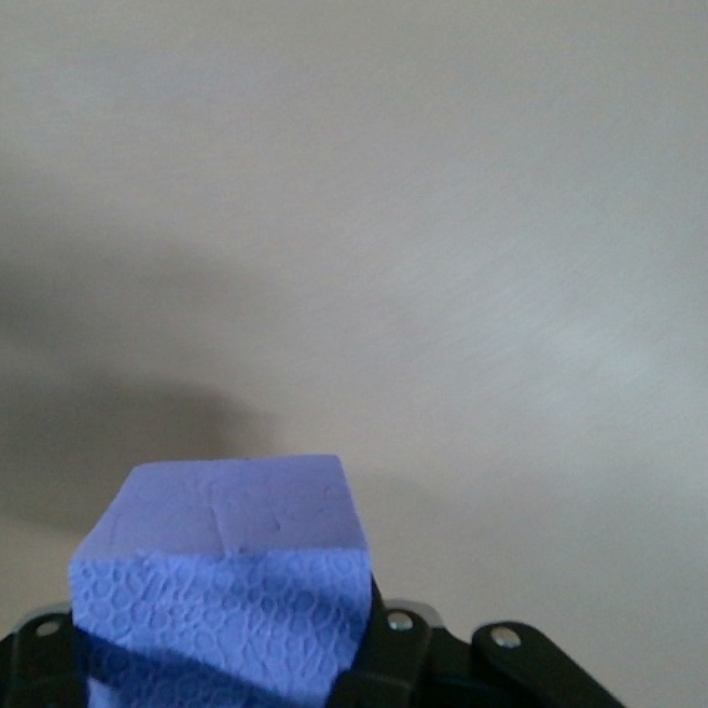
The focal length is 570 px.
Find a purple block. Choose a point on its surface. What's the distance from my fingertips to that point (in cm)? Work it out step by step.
Where the fingertips would meet: pixel (238, 564), depth ≈ 16.4 cm
Purple block: pixel (221, 575), depth ≈ 10.6 cm
Ahead = object depth − fingertip depth = 10.6 − 16.4 = -5.8 cm
Right of the fingertips ≈ 0.1 cm
Down from the fingertips ≈ -1.9 cm
Total distance = √(ahead² + right² + down²) = √((-5.8)² + 0.1² + (-1.9)²) = 6.1 cm
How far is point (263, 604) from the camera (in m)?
0.107
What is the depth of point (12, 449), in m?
0.231
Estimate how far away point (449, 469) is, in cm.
22.5
